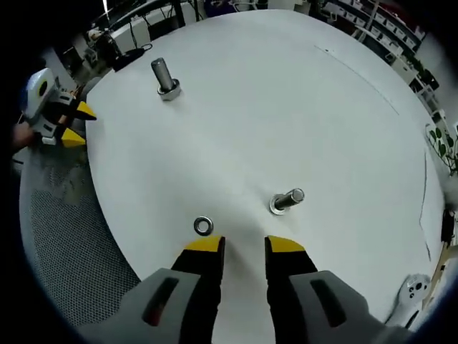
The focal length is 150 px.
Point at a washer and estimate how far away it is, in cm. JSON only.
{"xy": [203, 226], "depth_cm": 13.9}
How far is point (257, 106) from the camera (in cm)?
18.5
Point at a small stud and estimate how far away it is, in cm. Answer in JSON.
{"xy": [288, 201], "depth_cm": 10.3}
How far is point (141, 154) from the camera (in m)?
0.168
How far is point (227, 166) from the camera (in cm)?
15.9
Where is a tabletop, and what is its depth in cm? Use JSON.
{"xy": [287, 107], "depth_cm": 18.4}
